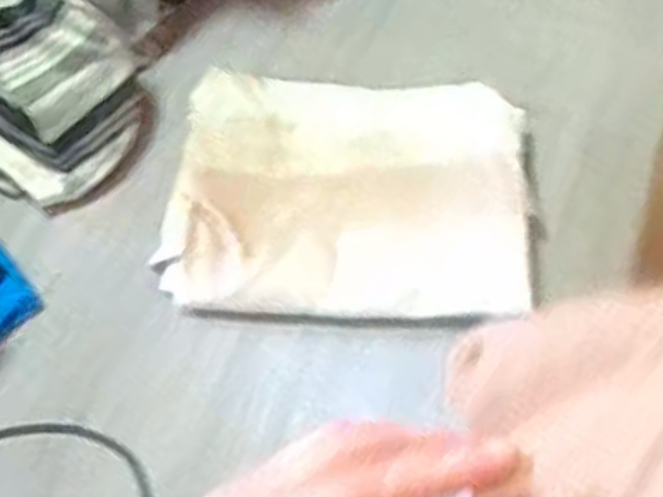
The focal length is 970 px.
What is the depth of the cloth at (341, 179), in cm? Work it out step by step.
Edge pixels: (170, 191), (533, 213)
Real span ≈ 26.2 cm
Span in the image = √((533 − 170)² + (213 − 191)²) = 364 px
Depth = focal length × real span ÷ span in the image = 970 × 26.2 ÷ 364 = 69.8 cm
